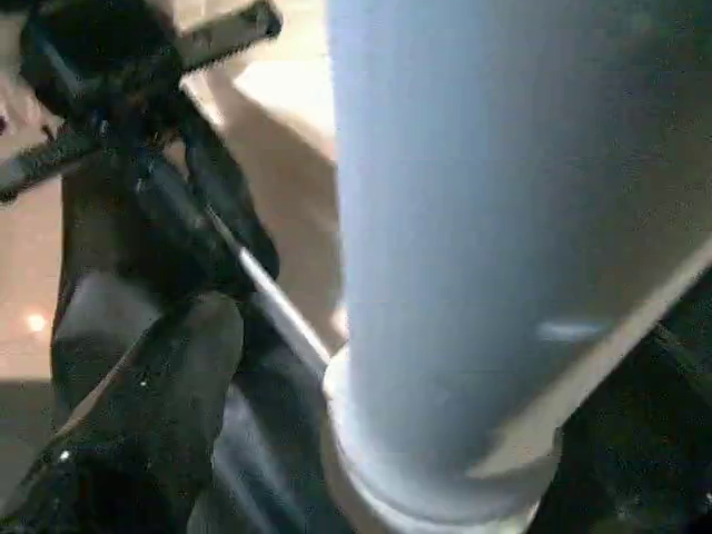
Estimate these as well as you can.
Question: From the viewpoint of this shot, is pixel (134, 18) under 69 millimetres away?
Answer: No.

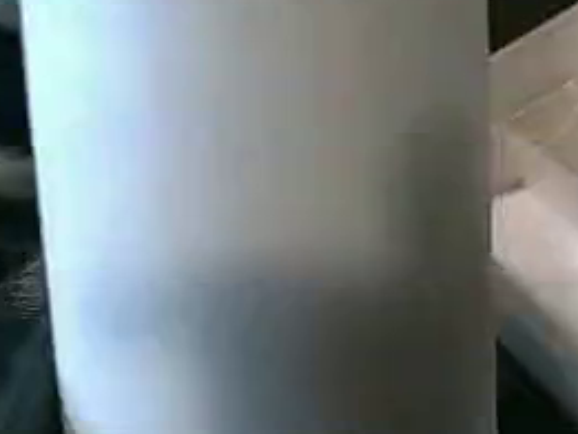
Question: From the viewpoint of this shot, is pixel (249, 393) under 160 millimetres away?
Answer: Yes.

